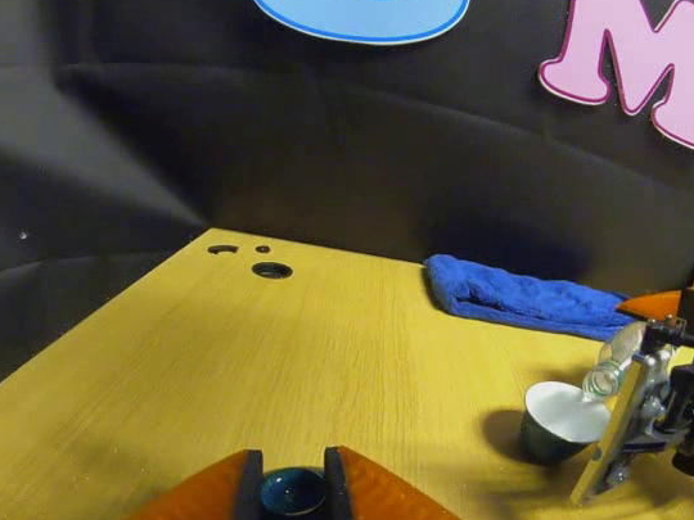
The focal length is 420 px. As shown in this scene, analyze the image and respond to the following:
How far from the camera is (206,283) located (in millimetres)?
495

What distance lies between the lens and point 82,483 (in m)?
0.166

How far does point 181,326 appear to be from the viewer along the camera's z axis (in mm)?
372

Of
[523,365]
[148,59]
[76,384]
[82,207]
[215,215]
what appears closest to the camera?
[76,384]

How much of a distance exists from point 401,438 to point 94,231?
57.2 centimetres

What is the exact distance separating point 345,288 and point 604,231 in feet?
1.474

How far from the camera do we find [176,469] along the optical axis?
20.2 cm

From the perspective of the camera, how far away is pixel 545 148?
53.9 centimetres

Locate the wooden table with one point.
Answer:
(181,399)

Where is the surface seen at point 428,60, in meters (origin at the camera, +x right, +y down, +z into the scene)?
(0.116, -0.296, 0.486)

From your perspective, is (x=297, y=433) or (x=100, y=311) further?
(x=100, y=311)

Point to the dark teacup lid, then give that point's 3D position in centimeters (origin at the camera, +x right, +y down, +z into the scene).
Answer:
(293,498), at (-1.4, 8.6, 11.1)

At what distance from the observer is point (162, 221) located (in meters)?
0.646

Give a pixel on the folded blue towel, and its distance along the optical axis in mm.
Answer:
(517, 295), 591 mm

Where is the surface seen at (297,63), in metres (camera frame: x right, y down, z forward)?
(-0.058, -0.299, 0.499)

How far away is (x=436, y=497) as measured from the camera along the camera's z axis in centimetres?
22.3

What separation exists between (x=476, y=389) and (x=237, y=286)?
311 mm

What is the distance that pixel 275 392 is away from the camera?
0.308 m

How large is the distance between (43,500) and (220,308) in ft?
1.000

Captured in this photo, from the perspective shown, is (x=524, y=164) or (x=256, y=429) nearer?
(x=256, y=429)
